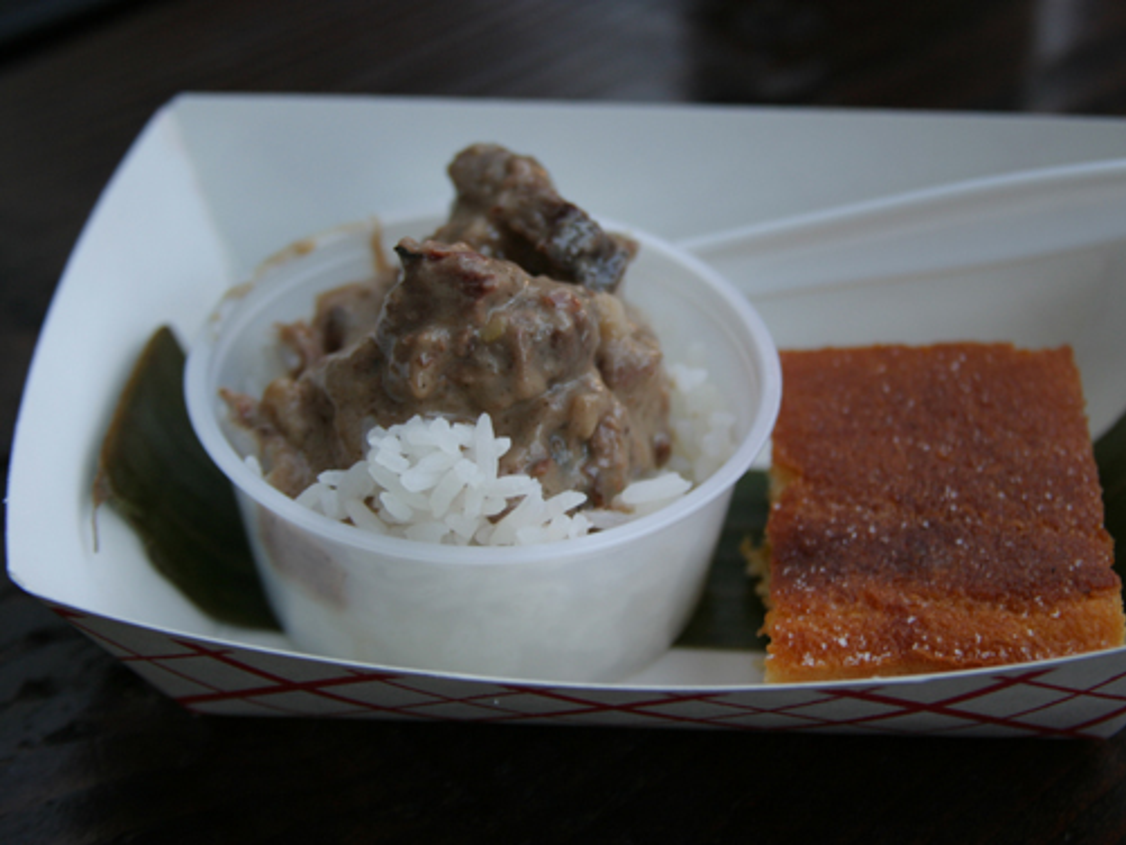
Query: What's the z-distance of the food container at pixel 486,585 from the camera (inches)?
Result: 6.3
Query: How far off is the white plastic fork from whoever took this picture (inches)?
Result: 8.3
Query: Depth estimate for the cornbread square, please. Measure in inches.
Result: 7.0
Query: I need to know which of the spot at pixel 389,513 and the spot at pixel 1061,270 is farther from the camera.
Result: spot at pixel 1061,270
